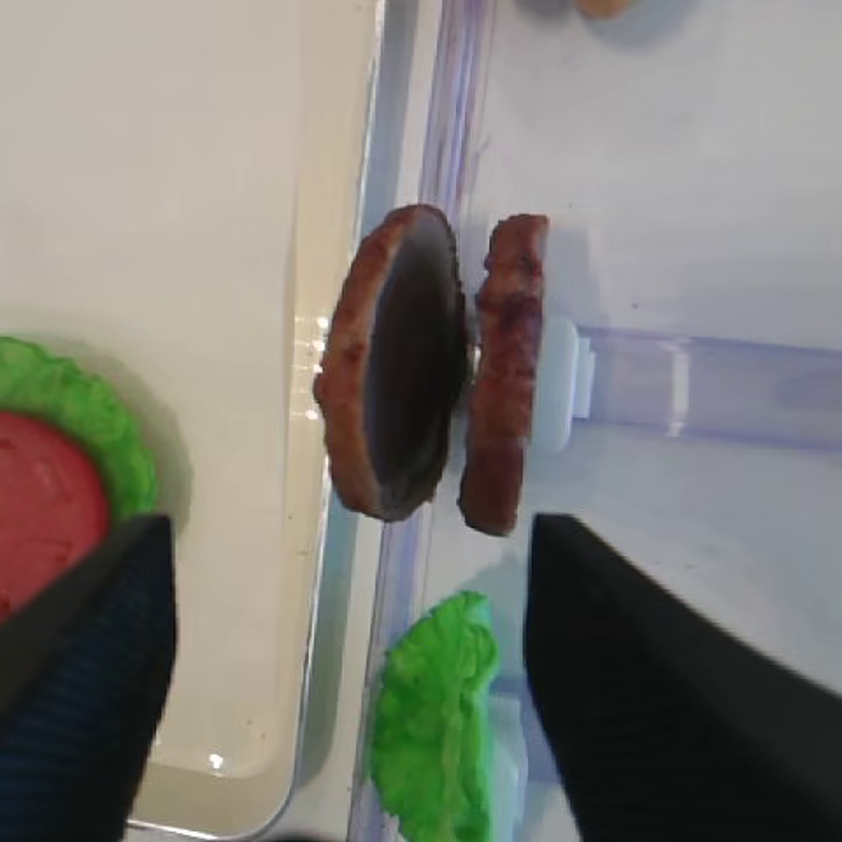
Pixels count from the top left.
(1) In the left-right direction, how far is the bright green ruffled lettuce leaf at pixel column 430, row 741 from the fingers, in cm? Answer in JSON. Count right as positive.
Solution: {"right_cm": 2.8}
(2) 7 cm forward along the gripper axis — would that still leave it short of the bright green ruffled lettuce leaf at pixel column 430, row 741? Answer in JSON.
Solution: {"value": true}
